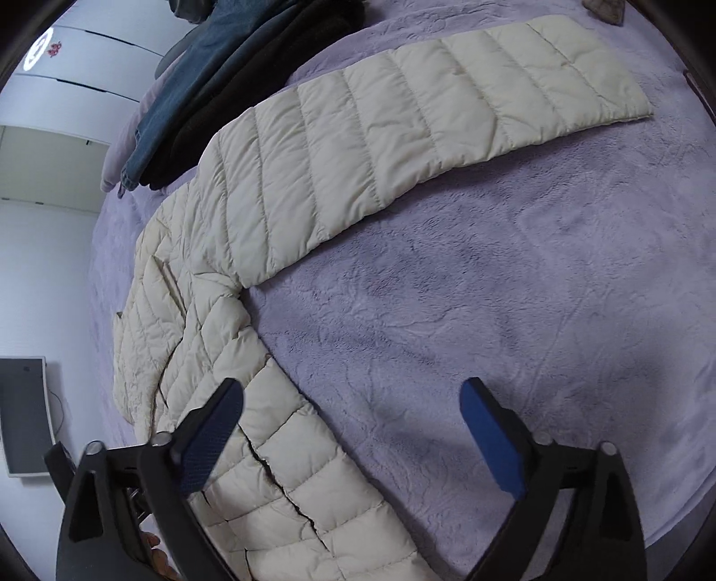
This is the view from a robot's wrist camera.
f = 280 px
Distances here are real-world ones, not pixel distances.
The straight-line distance between the spot at <345, 383> and the spot at <365, 344> is 0.028 m.
The actual distance between the spot at <529, 241> and the spot at <169, 133> is close to 0.429 m.
Ranking the spot at <529, 241> and the spot at <365, 344> by depth, the farther comes out as the spot at <365, 344>.
Between the spot at <345, 383> and the spot at <400, 171>, the one closer to the camera is the spot at <400, 171>.
